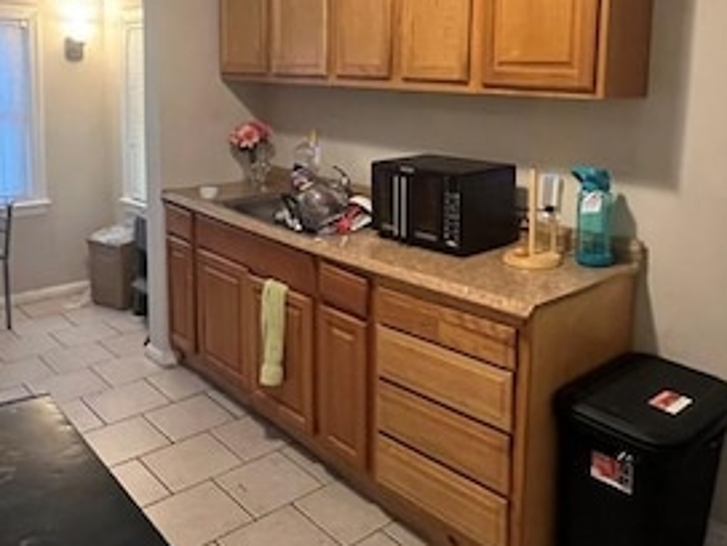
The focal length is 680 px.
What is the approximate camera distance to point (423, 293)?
7.05 ft

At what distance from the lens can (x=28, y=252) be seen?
4.84 metres

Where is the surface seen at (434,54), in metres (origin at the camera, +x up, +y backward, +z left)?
(0.81, -2.37, -0.26)

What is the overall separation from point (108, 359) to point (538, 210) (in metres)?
2.60

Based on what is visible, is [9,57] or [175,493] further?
[9,57]

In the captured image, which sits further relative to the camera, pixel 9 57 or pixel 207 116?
pixel 9 57

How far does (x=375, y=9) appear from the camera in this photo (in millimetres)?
2529

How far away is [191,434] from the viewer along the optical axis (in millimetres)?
3113

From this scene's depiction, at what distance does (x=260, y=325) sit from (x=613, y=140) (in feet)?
5.12

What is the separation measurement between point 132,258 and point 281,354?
2.20 metres

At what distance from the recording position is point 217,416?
10.7ft

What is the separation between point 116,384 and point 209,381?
474 mm

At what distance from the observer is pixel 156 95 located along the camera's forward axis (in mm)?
3281

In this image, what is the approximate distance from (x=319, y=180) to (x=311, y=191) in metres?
0.13

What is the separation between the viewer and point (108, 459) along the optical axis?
294cm

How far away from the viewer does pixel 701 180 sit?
2.07 meters

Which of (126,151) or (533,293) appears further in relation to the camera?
(126,151)

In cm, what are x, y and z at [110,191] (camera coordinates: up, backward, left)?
(68, -520, 193)

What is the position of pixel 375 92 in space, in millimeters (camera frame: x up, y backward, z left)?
(858, -3040, -59)

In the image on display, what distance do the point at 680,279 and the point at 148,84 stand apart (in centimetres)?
256

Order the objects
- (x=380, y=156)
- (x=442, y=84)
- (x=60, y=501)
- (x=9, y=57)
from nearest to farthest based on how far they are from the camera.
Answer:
(x=60, y=501)
(x=442, y=84)
(x=380, y=156)
(x=9, y=57)

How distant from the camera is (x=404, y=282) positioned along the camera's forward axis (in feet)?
7.18

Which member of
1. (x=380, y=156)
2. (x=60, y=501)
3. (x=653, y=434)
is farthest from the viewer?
(x=380, y=156)
